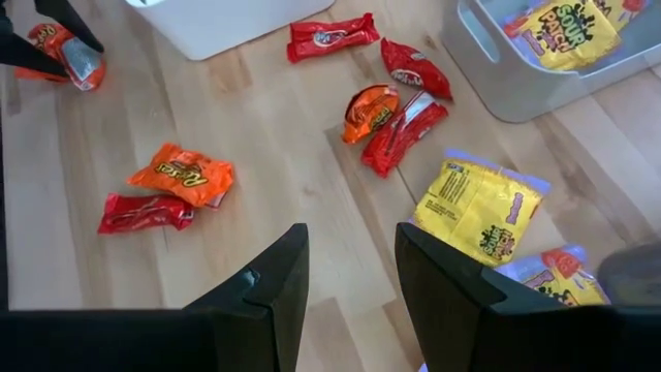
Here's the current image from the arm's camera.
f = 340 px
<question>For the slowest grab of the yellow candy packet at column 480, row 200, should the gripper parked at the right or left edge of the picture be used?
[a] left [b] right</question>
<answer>a</answer>
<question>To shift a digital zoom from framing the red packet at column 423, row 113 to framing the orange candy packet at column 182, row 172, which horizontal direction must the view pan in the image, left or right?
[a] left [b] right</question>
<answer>a</answer>
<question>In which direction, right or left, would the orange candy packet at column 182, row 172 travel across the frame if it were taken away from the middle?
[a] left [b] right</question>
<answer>a</answer>
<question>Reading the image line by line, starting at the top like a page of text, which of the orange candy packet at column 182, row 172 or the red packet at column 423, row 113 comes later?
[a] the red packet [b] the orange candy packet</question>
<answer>b</answer>
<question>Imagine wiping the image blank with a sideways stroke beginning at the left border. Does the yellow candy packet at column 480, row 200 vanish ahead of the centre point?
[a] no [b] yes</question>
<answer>a</answer>
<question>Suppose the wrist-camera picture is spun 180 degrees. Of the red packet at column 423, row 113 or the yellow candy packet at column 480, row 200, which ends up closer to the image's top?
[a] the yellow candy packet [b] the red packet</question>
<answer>a</answer>
